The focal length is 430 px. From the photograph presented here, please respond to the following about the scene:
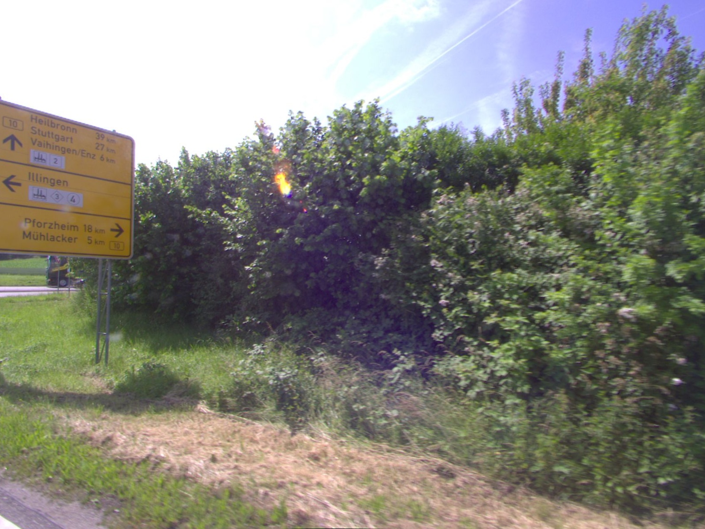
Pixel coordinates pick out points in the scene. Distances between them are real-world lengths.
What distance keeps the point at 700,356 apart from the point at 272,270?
6509 mm

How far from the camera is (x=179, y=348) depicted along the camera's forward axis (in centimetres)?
918

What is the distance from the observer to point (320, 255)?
859 cm

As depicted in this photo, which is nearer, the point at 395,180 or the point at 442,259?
the point at 442,259

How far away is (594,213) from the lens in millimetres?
5214

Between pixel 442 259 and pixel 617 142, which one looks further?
pixel 442 259

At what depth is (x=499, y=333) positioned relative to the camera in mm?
5660

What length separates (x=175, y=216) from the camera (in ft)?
37.9

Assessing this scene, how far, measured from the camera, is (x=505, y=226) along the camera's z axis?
21.4 feet

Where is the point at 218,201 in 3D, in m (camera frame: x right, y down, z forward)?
(-3.42, -1.54, 10.91)

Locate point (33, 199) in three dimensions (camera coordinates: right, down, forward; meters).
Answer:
(-5.72, -1.13, 7.52)

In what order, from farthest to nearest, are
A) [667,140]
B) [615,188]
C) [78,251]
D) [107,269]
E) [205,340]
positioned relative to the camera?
[107,269]
[205,340]
[78,251]
[667,140]
[615,188]

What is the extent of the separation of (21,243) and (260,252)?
14.0ft

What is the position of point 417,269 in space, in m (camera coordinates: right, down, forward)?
(1.01, 0.07, 6.81)

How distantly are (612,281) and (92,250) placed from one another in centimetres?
877

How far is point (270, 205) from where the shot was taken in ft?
29.8

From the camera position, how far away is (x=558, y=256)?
17.8 ft

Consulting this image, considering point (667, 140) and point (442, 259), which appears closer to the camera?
point (667, 140)

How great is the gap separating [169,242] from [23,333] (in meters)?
4.62

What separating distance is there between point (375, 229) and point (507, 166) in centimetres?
252

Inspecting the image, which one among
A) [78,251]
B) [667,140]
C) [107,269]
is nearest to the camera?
[667,140]

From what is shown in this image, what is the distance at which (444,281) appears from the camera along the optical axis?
6310 millimetres

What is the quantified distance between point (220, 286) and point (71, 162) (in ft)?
13.1
